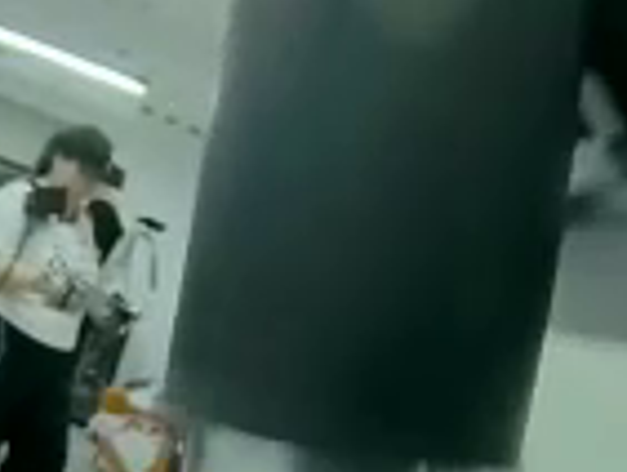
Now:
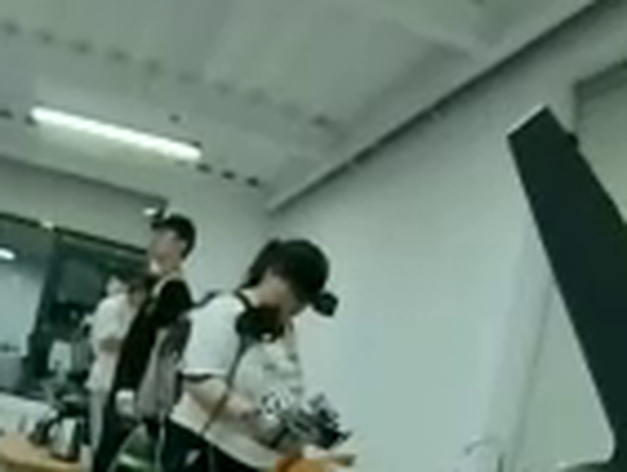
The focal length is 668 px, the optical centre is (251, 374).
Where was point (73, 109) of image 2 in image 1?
[19, 29]
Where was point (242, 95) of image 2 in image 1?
[198, 35]
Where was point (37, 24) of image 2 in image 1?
out of view
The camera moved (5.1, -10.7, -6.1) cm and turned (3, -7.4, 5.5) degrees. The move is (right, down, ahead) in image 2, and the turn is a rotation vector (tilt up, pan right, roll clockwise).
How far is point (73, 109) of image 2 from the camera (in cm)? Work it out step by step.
In image 1: (19, 29)
Lens distortion: too large to triangulate
Depth by eye: about 458.0 cm
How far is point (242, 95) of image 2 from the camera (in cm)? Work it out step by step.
In image 1: (198, 35)
Lens distortion: too large to triangulate
Depth by eye: about 451.8 cm
